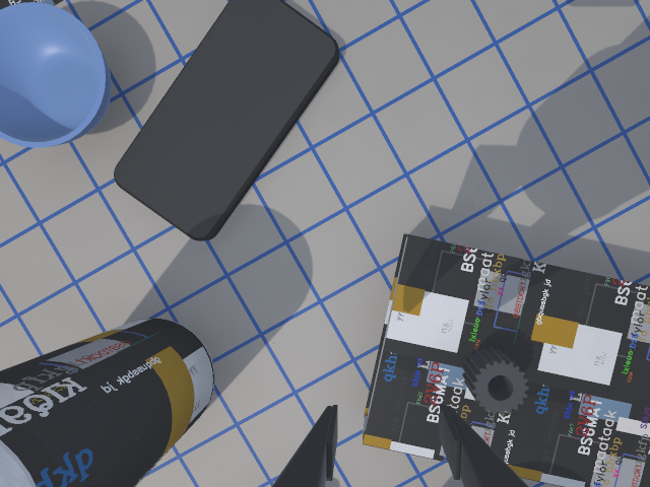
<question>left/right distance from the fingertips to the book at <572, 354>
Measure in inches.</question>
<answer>From here, 4.1 inches to the right.</answer>
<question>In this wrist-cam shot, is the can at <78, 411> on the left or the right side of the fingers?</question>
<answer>Looks like left.</answer>
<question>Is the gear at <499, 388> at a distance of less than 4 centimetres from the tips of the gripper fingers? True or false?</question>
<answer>False.</answer>
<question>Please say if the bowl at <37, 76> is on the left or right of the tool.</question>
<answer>I'd say left.</answer>
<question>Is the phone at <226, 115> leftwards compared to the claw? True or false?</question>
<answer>True.</answer>
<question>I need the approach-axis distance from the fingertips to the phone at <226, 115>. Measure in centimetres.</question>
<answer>I'd say 7.6 centimetres.</answer>
